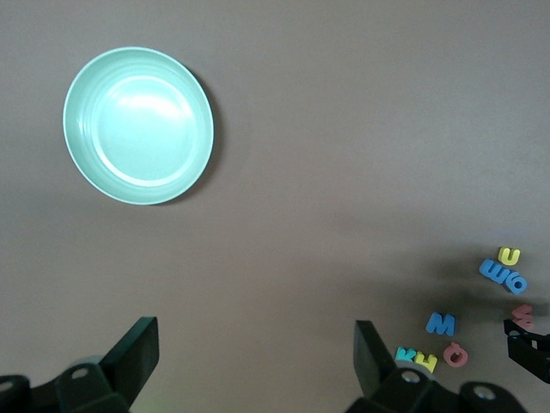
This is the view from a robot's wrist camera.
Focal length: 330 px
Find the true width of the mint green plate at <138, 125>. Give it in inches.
7.7 inches
